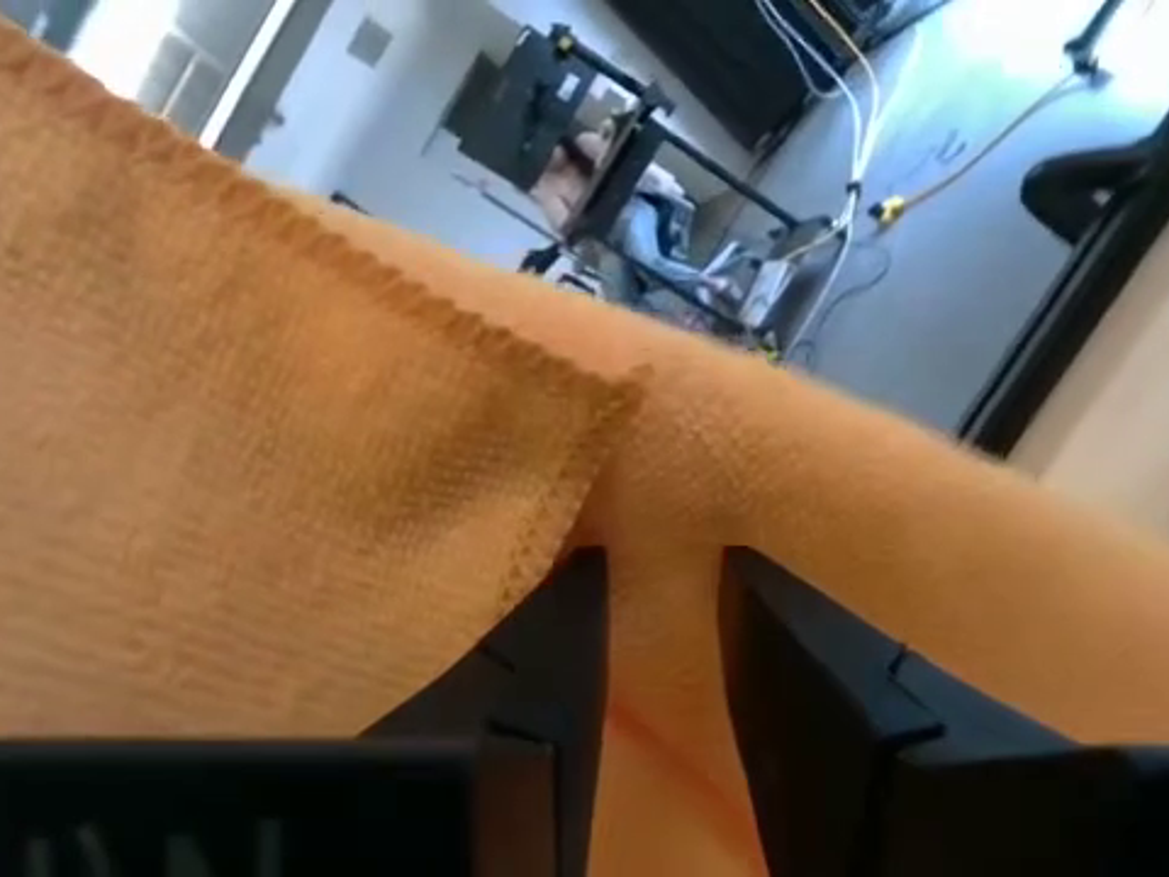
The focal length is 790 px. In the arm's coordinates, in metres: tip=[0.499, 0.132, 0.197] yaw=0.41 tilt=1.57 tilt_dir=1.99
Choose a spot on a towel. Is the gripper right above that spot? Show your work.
Towel: pixel (227, 439)
Going straight down, the gripper lands at: (671, 584)
Offset right in the picture ≈ -0.019 m
Offset up in the picture ≈ 0.002 m
Picture right, in the arm's axes = (cos(yaw), sin(yaw)) = (cos(0.41), sin(0.41)) = (0.917, 0.399)
Picture up, in the arm's axes = (-sin(yaw), cos(yaw)) = (-0.399, 0.917)
Move = offset right × picture right + offset up × picture up = -0.019 × (0.917, 0.399) + 0.002 × (-0.399, 0.917) = (-0.018, -0.006) m
Goal = tip + move = (0.499, 0.132) + (-0.018, -0.006) = (0.481, 0.126) m
Distance to move = √((-0.018)² + (-0.006)²) = 0.019 m
Lined up (within 0.02 m)? 0.019 < 0.02, so yes
